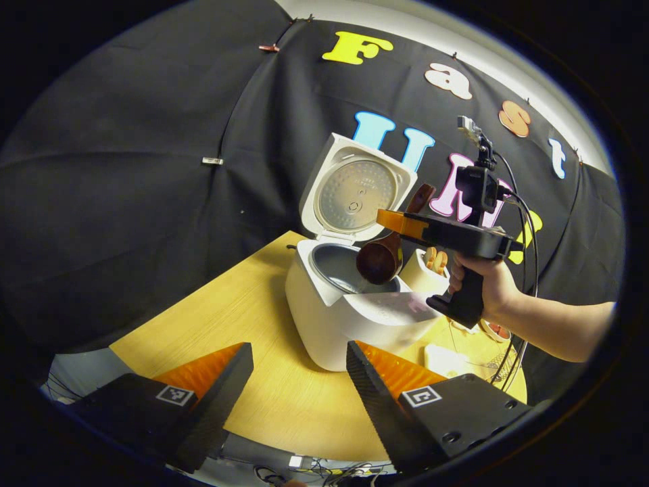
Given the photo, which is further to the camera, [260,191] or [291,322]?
[260,191]

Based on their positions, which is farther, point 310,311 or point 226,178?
point 226,178

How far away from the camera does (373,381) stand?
9.0 cm

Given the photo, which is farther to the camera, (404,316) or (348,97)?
(348,97)

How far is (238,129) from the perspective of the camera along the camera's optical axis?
0.73 meters

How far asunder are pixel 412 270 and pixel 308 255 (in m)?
0.37

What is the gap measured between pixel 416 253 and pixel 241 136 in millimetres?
853

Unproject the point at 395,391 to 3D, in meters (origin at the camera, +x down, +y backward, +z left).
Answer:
(0.080, -0.077, -0.038)

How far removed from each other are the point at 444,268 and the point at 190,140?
1.01 metres

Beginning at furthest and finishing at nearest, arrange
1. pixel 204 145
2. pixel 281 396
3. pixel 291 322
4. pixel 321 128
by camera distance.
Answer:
pixel 321 128, pixel 204 145, pixel 291 322, pixel 281 396

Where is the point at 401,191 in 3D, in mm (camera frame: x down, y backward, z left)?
(-144, -491, -189)

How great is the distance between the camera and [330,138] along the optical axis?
14.84 inches

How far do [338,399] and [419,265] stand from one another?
18.27 inches

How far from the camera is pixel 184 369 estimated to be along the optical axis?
83 millimetres

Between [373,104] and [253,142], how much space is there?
0.54m

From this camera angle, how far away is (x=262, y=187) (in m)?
0.84

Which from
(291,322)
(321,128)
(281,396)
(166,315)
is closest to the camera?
(281,396)

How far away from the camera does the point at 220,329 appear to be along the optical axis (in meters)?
0.33

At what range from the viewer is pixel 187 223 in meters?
0.76

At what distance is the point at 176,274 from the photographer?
79.0 cm

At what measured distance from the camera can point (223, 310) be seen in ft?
1.23

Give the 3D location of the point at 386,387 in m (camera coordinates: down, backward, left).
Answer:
(0.080, -0.082, -0.034)

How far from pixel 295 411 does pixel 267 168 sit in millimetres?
897
